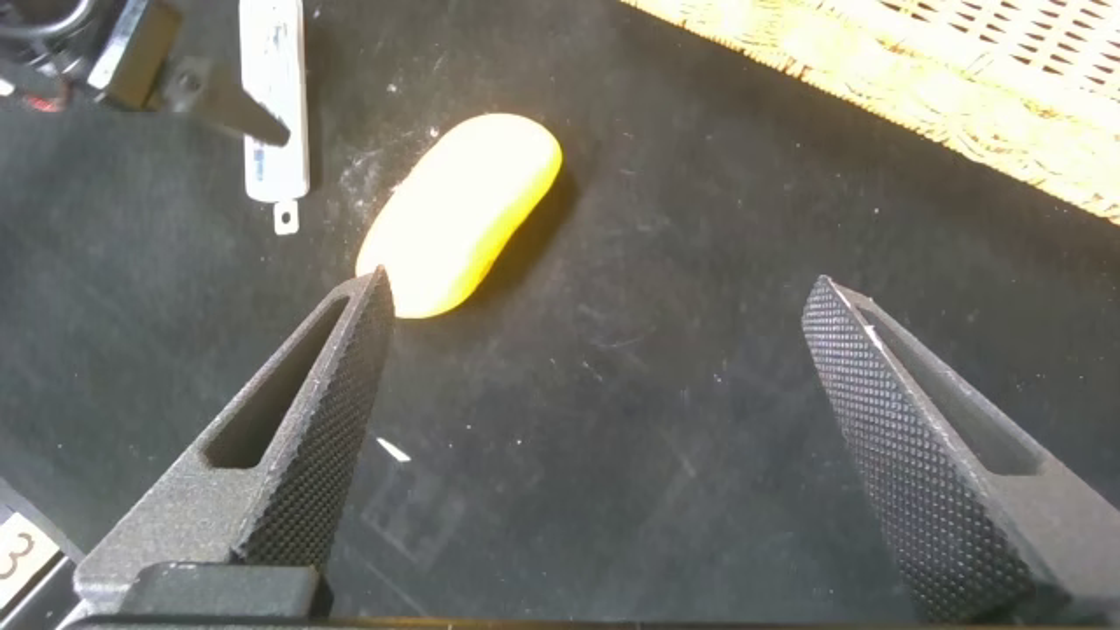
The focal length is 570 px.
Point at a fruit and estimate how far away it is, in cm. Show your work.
Position in the image: (466, 209)
Endpoints: (408, 176), (504, 246)
Span in the image = sqrt((504 - 408)**2 + (246 - 176)**2) = 119 px
Real span ~ 6.0 cm
Depth = focal length * real span / span in the image = 570 * 6.0 / 119 = 28.7 cm
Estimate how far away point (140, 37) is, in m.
0.232
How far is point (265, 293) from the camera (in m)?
0.345
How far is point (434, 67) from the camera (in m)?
0.319
